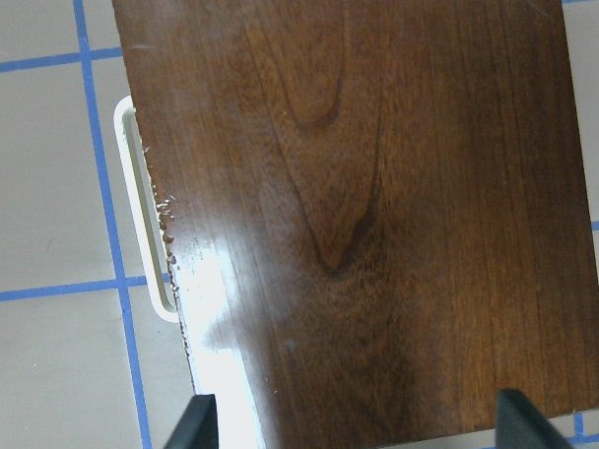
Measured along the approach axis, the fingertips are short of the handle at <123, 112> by 0.180 meters.
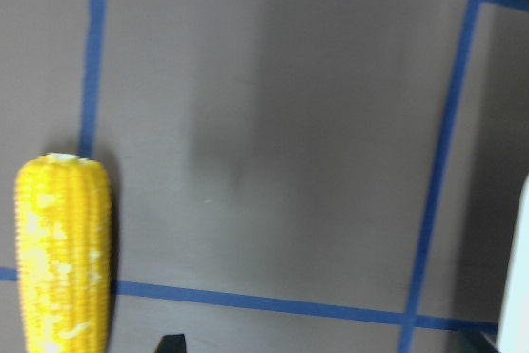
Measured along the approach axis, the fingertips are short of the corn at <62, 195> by 0.092 meters.
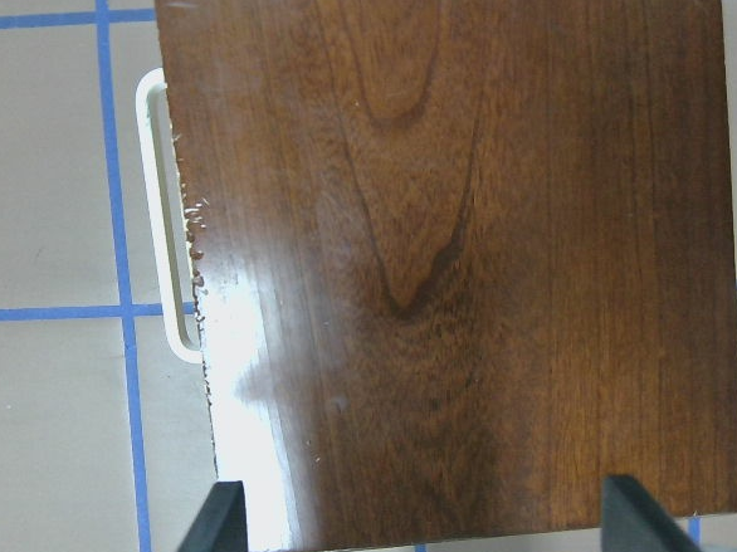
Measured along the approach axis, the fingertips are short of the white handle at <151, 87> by 0.182 meters.
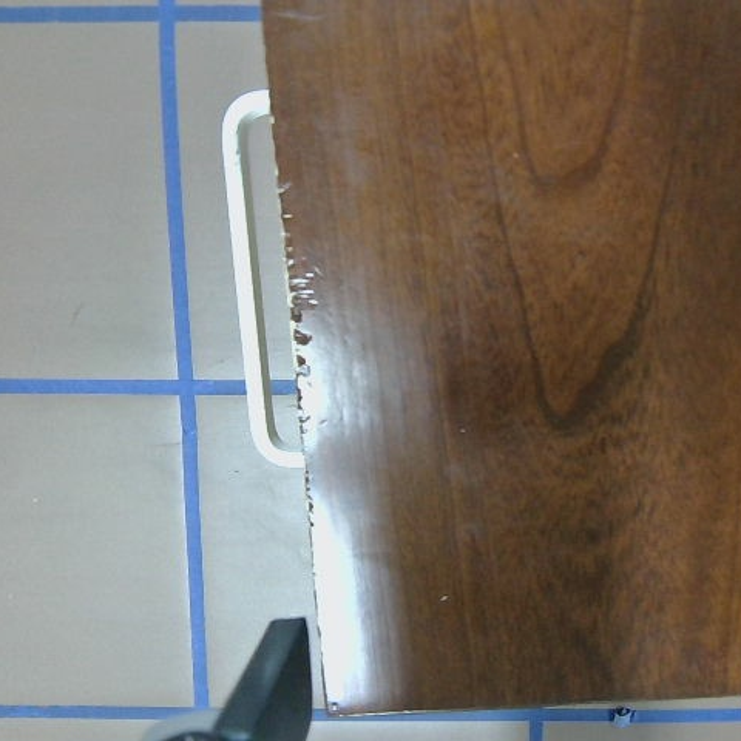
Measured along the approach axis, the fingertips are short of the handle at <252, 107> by 0.169 meters.
